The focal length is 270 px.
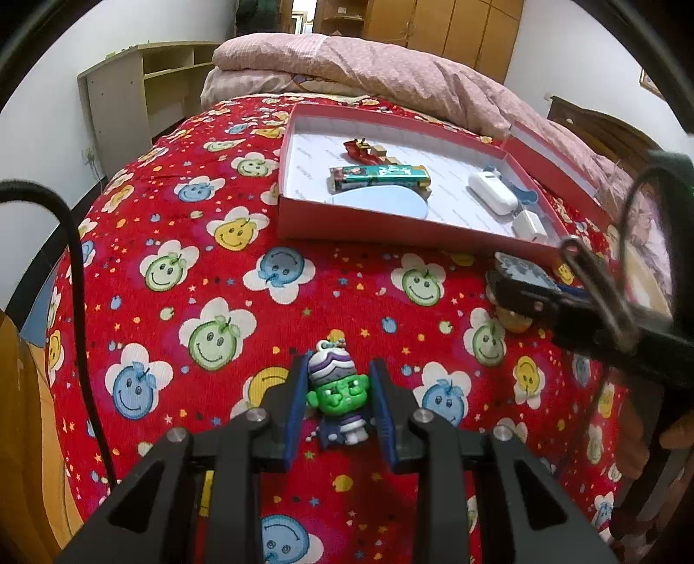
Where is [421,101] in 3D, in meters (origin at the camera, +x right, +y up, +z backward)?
(0.239, 0.545, -0.567)

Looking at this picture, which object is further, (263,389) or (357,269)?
(357,269)

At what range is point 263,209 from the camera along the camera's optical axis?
0.174 m

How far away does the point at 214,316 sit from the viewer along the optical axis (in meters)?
0.131

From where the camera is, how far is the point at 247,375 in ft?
0.395

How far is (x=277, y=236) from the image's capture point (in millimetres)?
164

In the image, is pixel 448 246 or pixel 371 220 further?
pixel 448 246

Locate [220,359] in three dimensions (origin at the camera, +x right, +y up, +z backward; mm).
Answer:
(-57, -31, -121)

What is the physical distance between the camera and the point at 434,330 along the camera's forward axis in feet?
0.484

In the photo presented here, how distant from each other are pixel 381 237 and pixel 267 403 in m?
0.119

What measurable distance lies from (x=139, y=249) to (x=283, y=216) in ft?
0.337

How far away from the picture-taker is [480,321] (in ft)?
0.508

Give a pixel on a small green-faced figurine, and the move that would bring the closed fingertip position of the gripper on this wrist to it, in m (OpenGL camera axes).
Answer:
(341,392), offset (0.002, -0.006, 0.024)

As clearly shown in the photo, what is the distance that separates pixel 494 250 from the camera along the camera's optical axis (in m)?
0.176

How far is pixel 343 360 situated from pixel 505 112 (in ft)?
3.006

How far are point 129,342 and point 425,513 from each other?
0.150 metres

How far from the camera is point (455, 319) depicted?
153 millimetres

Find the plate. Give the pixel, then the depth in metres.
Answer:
[520, 270], 0.153 metres
